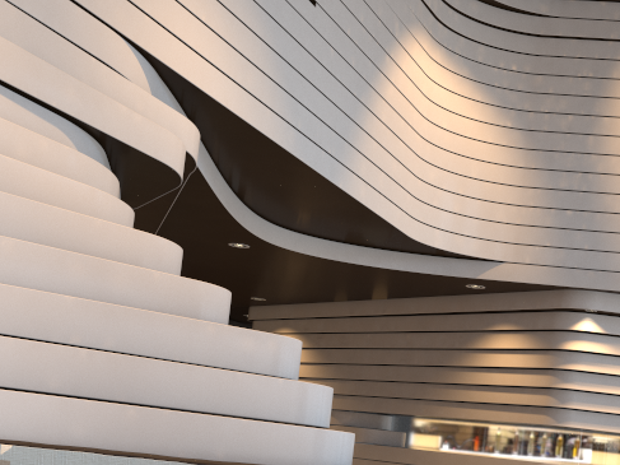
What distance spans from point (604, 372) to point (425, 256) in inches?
80.8

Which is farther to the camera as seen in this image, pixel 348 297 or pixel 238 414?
pixel 348 297

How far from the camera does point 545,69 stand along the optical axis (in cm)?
1069

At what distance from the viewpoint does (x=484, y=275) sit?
34.1ft

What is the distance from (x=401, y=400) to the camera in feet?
40.5

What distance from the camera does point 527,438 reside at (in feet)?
37.5

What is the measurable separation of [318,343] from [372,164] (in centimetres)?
498

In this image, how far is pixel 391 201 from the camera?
9355 millimetres

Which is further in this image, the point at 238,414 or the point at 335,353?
the point at 335,353

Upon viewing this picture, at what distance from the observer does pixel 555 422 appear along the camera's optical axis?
35.2 ft

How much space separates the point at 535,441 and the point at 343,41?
16.8 ft

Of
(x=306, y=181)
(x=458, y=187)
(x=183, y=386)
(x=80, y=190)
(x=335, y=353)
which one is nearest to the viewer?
(x=183, y=386)

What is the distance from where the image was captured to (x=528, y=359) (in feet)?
35.8

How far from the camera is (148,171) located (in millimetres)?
6069

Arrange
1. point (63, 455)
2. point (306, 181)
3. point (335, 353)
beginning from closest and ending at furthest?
point (63, 455), point (306, 181), point (335, 353)

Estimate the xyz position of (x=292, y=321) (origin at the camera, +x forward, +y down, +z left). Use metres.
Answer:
(13.95, 1.11, 0.22)

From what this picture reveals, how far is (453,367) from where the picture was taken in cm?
1174

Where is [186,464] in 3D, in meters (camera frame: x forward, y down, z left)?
(3.68, 0.77, 0.41)

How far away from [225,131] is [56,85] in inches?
86.5

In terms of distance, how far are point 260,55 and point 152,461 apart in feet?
12.6

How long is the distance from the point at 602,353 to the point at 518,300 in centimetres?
96

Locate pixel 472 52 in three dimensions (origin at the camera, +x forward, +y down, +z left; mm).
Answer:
(10565, -1638, -1506)

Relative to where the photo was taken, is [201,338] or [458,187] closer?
[201,338]
